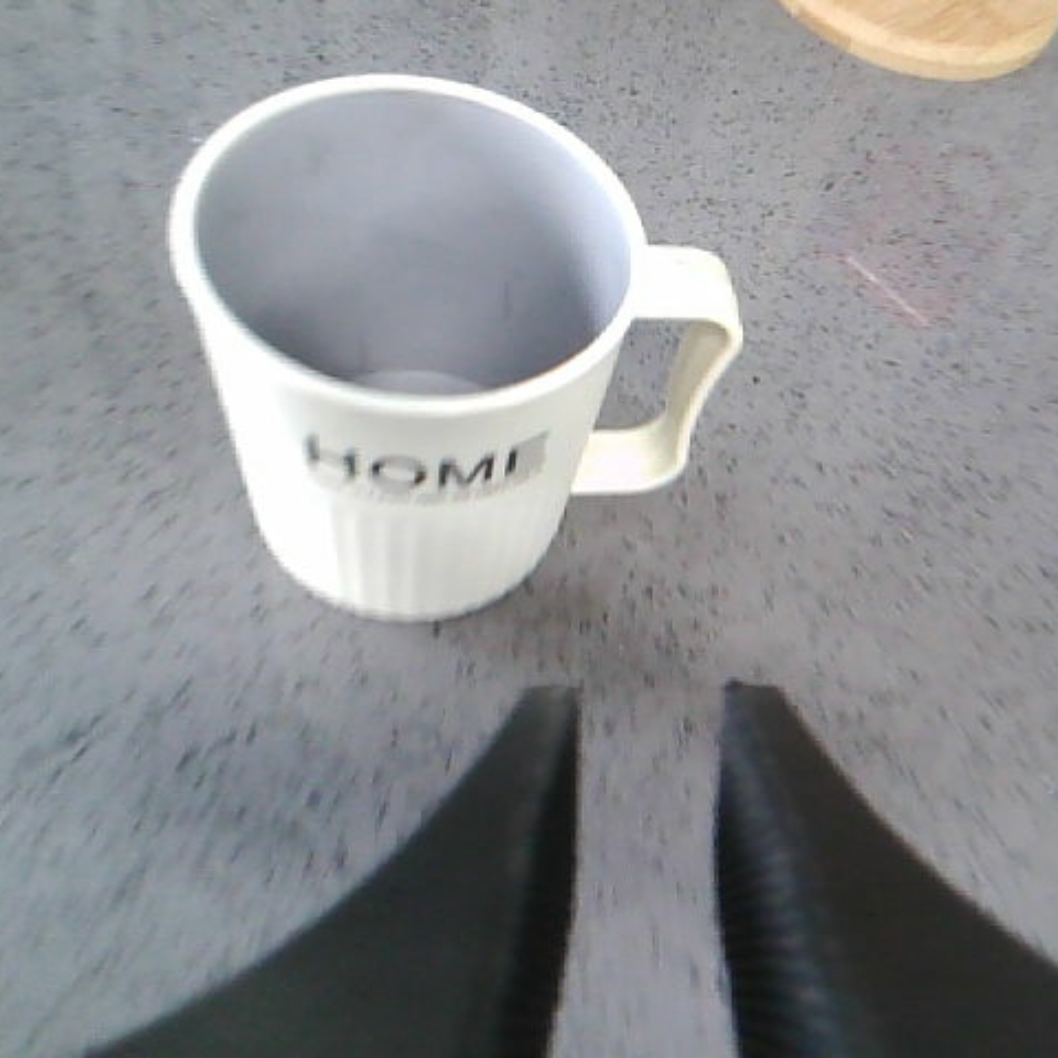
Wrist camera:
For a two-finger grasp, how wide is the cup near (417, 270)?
I'd say 0.098 m.
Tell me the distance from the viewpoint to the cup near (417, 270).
Somewhere near 0.261 m.
